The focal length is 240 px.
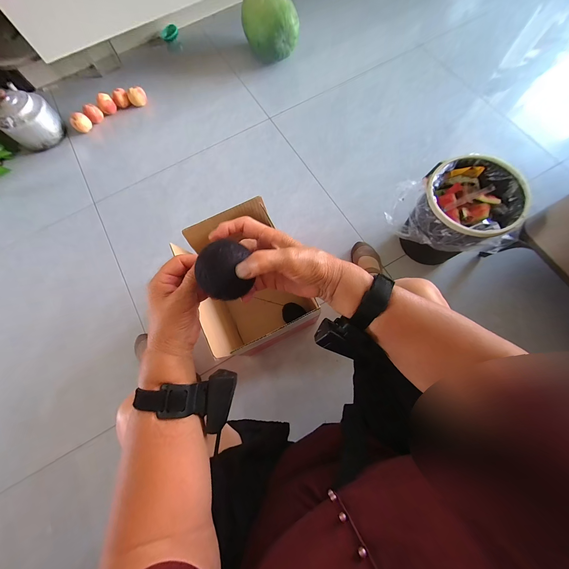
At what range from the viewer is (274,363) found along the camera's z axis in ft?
2.538

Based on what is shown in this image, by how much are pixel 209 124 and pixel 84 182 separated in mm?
566

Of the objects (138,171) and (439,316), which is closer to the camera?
(439,316)

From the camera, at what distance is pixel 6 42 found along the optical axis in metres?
0.920

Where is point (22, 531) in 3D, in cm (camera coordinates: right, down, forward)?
(-71.7, 67.7, 67.1)

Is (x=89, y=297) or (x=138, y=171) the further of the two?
(x=138, y=171)

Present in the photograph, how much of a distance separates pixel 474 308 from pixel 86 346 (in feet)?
4.329

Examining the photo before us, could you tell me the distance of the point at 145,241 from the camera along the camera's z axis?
0.926 m

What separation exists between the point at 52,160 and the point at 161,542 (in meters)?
1.409

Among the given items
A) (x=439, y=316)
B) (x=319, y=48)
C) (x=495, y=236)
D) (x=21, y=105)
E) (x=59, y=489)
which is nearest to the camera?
(x=439, y=316)

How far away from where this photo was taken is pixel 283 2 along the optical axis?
0.969 m

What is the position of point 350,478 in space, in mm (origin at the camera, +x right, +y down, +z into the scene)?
(71, 208, 262)

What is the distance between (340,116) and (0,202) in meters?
1.410

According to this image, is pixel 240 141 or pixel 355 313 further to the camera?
pixel 240 141

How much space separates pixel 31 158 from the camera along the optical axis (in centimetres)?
104.5

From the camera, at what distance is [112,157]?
3.432 ft

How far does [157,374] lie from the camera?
281 millimetres

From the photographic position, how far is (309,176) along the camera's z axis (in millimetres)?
931

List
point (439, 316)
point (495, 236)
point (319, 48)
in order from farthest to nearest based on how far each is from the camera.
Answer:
1. point (319, 48)
2. point (495, 236)
3. point (439, 316)

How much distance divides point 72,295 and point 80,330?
0.135m

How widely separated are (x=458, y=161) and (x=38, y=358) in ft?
4.670

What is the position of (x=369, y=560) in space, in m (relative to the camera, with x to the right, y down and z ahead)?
(0.062, 0.202, 0.179)

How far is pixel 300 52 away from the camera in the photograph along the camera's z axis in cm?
123.3
